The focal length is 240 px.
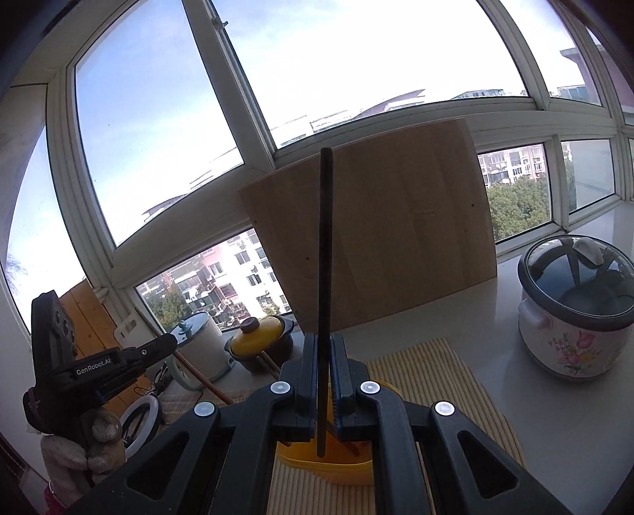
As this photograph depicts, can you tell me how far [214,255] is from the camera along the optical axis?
682mm

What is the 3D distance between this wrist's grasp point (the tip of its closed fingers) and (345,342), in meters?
0.460

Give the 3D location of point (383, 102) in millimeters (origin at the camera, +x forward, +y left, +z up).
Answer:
(490, -164, 441)

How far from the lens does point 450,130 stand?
16.35 inches

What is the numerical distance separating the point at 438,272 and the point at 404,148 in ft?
0.984

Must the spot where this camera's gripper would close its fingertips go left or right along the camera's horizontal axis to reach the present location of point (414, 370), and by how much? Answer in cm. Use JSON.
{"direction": "right", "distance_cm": 17.7}

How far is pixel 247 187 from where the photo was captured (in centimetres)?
50.6

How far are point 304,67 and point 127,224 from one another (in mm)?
711

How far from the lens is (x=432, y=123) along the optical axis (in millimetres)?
417

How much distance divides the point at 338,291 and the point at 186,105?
64.9cm

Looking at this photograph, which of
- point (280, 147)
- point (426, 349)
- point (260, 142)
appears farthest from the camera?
point (280, 147)

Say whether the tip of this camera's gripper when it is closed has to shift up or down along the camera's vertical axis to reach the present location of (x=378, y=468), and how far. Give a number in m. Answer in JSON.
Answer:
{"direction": "down", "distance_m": 0.019}

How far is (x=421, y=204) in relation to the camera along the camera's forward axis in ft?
1.599

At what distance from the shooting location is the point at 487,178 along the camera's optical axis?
54.2 centimetres

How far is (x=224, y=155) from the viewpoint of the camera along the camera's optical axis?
20.81 inches

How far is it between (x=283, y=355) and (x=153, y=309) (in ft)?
1.975

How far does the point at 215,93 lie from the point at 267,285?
1.836 feet

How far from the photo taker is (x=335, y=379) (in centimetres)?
8.7

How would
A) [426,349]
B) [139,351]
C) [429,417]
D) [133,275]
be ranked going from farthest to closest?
[133,275] → [426,349] → [139,351] → [429,417]

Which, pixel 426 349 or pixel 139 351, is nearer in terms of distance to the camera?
pixel 139 351

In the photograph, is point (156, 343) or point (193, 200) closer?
point (156, 343)

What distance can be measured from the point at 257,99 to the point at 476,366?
30.36 inches

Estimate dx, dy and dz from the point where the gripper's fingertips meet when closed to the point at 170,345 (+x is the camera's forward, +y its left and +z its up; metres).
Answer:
(0.065, 0.142, -0.030)

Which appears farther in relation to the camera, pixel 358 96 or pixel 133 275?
pixel 133 275

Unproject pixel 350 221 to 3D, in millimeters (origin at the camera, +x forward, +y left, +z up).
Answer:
(517, -67, 117)

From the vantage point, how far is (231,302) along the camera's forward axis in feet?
2.455

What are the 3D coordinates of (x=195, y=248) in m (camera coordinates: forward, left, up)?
(0.616, 0.345, 0.076)
